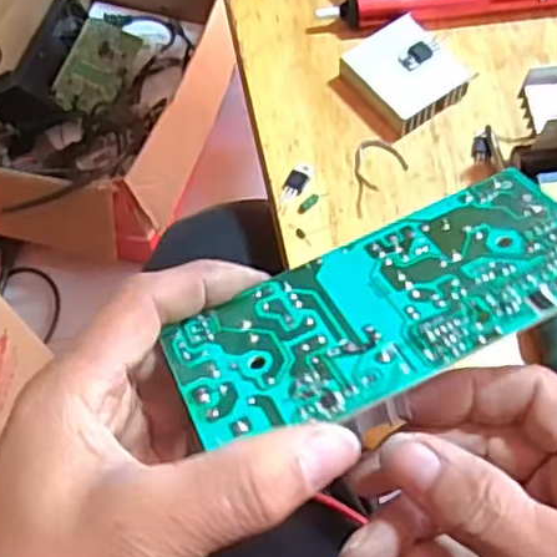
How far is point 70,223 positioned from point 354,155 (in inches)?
21.22

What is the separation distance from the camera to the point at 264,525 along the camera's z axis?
0.21 meters

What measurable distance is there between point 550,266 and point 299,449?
0.343 ft

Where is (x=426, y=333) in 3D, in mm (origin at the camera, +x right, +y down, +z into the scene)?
(47, 17, 248)

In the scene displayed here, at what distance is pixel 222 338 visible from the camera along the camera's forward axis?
27.1 cm

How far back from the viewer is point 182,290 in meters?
0.27

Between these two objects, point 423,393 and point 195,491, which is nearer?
point 195,491

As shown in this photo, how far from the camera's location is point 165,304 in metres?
0.27

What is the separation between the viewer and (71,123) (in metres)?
1.04

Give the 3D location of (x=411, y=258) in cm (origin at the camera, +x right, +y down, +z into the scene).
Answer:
(4.7, -0.7, 27.6)

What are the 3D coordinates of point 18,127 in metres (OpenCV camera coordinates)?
(-0.325, -0.189, 1.013)

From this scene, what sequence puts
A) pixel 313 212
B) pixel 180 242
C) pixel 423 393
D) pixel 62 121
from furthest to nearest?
1. pixel 62 121
2. pixel 180 242
3. pixel 313 212
4. pixel 423 393

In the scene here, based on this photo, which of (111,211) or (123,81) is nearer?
(111,211)

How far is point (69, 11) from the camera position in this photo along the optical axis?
41.67 inches

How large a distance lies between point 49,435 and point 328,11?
298 mm

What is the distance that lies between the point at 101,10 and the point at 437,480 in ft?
3.37

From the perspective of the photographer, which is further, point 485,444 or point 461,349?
point 485,444

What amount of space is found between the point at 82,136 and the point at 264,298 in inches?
30.68

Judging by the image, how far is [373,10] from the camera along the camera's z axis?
1.411ft

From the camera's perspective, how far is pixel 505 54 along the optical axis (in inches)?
17.03

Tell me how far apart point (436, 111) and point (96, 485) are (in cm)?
27.7

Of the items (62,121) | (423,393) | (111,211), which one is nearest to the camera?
(423,393)

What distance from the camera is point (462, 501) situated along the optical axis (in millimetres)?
235
